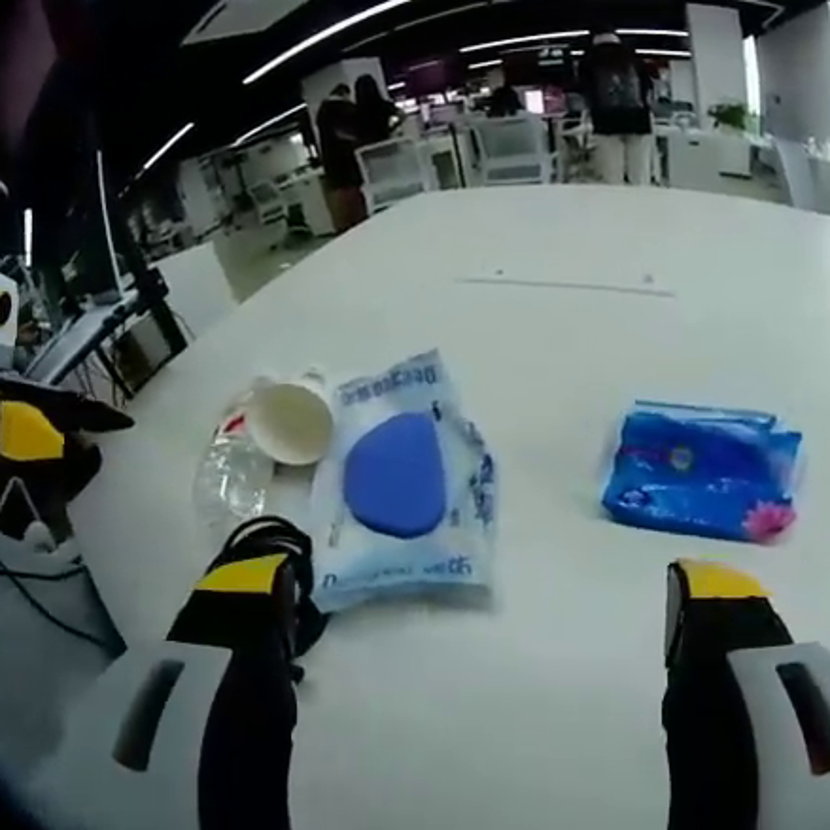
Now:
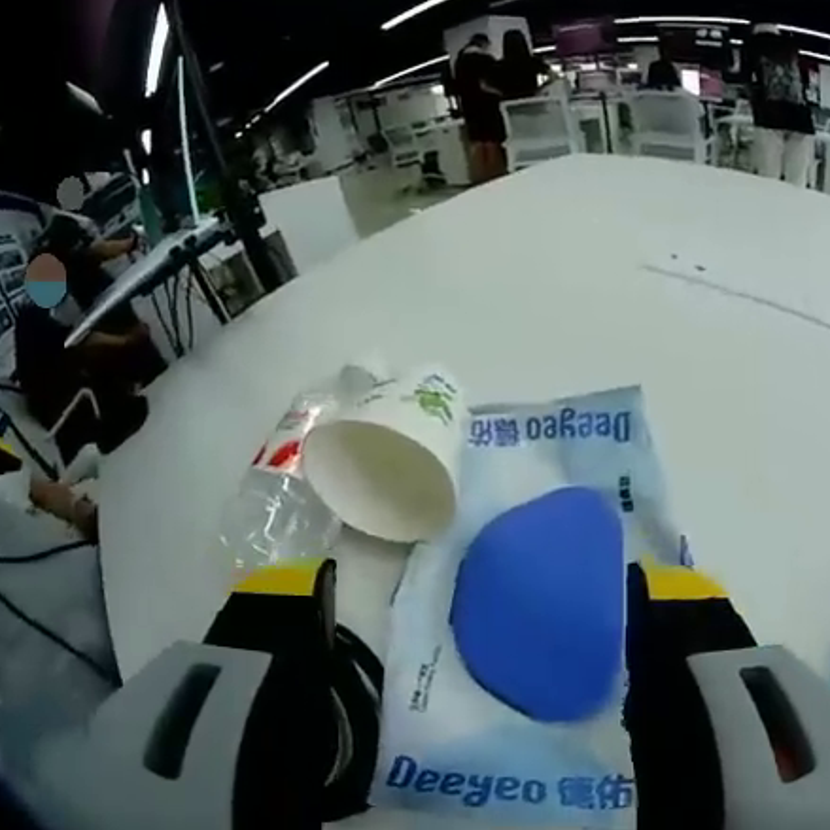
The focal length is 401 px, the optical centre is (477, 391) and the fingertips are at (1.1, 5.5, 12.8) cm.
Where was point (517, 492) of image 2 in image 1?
[371, 422]
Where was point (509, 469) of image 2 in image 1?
[366, 412]
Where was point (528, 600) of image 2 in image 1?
[385, 474]
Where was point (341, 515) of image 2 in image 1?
[273, 455]
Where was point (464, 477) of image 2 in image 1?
[340, 423]
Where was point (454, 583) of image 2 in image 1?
[343, 477]
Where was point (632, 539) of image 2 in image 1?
[442, 433]
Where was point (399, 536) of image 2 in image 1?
[307, 460]
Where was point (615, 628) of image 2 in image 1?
[437, 480]
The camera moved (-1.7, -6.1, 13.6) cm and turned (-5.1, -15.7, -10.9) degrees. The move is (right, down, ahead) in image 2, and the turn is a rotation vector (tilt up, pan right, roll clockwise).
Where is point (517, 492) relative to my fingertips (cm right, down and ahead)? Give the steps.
In image 1: (371, 422)
Lens distortion: small
Corrected for the turn = (371, 422) rotated by (5.1, 15.7, 10.9) degrees = (482, 376)
Shift in y = 376 − 492 = -116 px
Pixels from centre = 376 − 391 = -15 px
Depth = (focal length × move down − pixels from centre × move ahead) ÷ shift = (401 × (-6.1) − (-15) × 13.6) ÷ (-116) = (-2446.1 − (-204)) ÷ (-116) = -2242.1 ÷ (-116) = 19.3 cm
Right of the camera = (x − centre x) × depth ÷ focal length = (517 − 477) × 19.3 ÷ 401 = 1.9 cm
Down from the camera = (y − centre y) × depth ÷ focal length = (492 − 391) × 19.3 ÷ 401 = 4.9 cm
Offset = (right, down, depth) − fingertips = (1.9, 4.9, 19.3) − (1.1, 5.5, 12.8) = (0.8, -0.6, 6.5) cm
Would the fingertips close on that exact spot? no
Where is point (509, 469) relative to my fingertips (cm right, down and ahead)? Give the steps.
In image 1: (366, 412)
Lens distortion: small
Corrected for the turn = (366, 412) rotated by (5.1, 15.7, 10.9) degrees = (479, 366)
Shift in y = 366 − 469 = -103 px
Pixels from centre = 366 − 391 = -25 px
Depth = (focal length × move down − pixels from centre × move ahead) ÷ shift = (401 × (-6.1) − (-25) × 13.6) ÷ (-103) = (-2446.1 − (-340)) ÷ (-103) = -2106.1 ÷ (-103) = 20.4 cm
Right of the camera = (x − centre x) × depth ÷ focal length = (509 − 477) × 20.4 ÷ 401 = 1.6 cm
Down from the camera = (y − centre y) × depth ÷ focal length = (469 − 391) × 20.4 ÷ 401 = 4.0 cm
Offset = (right, down, depth) − fingertips = (1.6, 4.0, 20.4) − (1.1, 5.5, 12.8) = (0.5, -1.5, 7.6) cm
Would the fingertips close on that exact spot? no
